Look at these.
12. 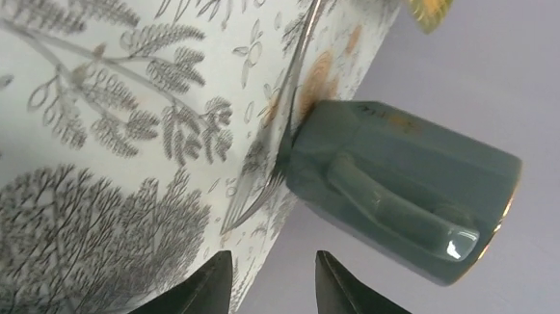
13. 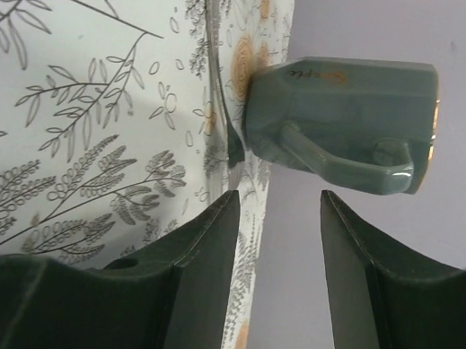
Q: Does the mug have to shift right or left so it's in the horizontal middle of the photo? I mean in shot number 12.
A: left
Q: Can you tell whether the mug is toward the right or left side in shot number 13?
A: right
